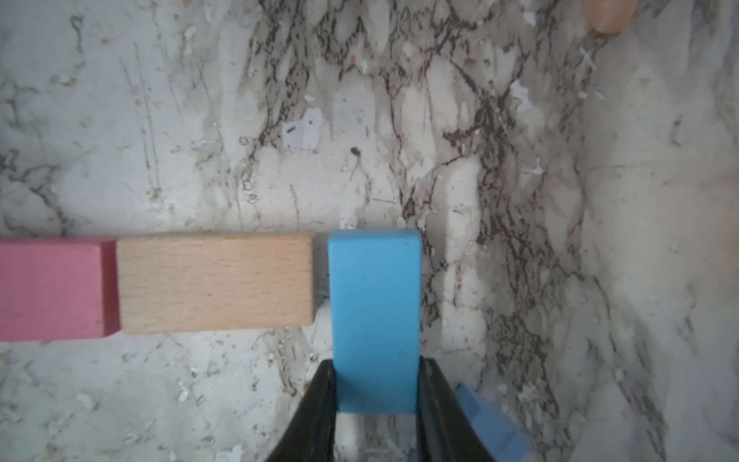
**How deep is the larger light-blue block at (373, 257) relative to the fingertips, in the gripper's pointing direction? Reply in plain English.**
0.7 cm ahead.

**Is the arm lined up on the larger light-blue block, give or take 2 cm? Yes or no?**
No.

